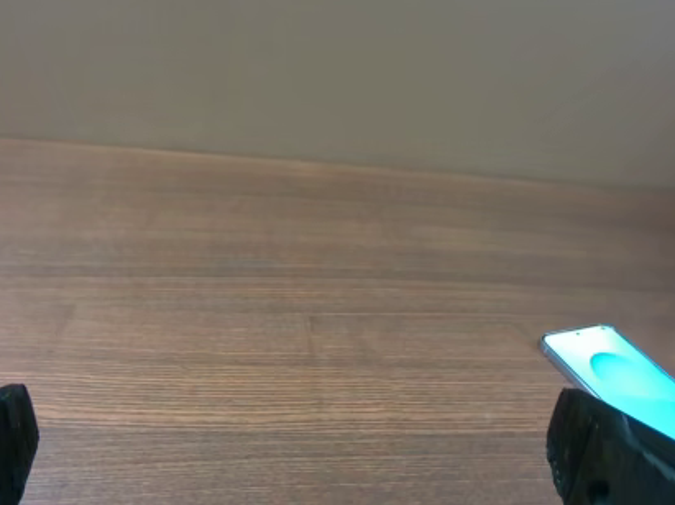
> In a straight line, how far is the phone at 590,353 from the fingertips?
36 cm
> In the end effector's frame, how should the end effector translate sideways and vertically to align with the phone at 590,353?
right: 21 cm; down: 18 cm
